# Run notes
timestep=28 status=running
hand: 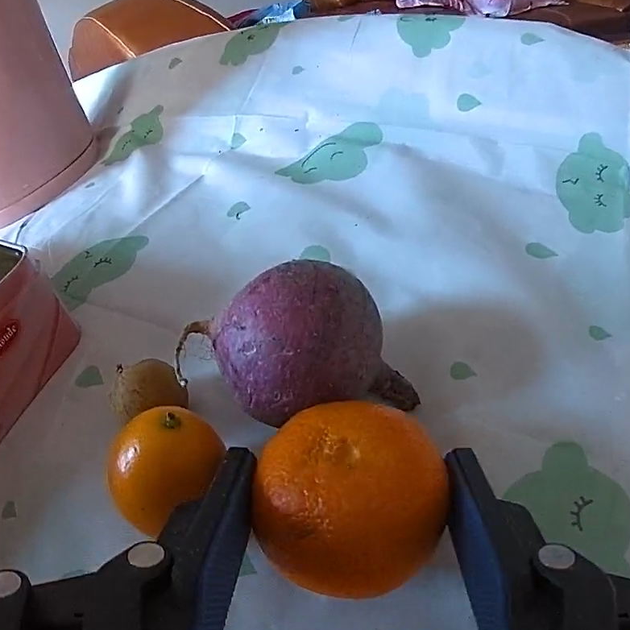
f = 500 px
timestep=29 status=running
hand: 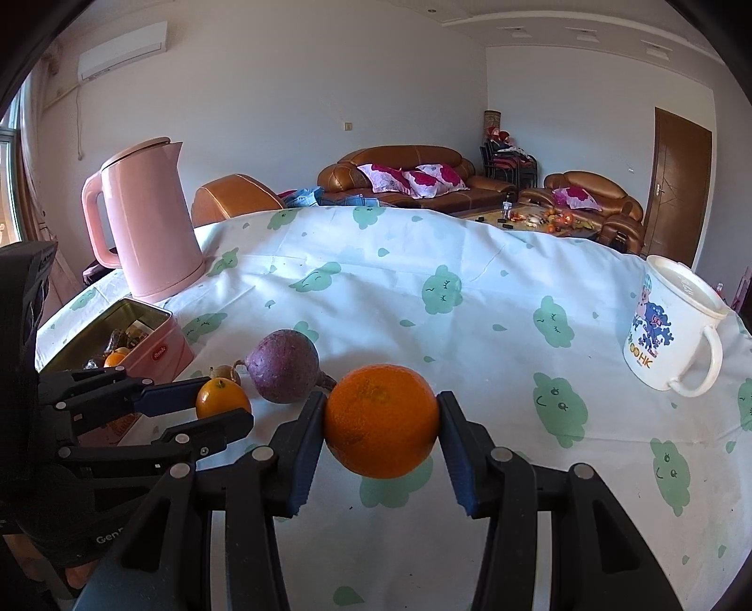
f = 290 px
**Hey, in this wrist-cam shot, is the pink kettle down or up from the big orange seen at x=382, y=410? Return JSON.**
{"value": "up"}

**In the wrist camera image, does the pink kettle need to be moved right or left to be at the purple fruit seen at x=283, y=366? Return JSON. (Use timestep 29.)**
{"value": "right"}

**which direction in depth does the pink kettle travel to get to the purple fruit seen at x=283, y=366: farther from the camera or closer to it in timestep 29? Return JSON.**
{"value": "closer"}

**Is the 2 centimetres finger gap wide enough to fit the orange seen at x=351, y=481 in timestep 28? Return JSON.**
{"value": false}

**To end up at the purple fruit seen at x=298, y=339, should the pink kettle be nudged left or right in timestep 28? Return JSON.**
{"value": "right"}

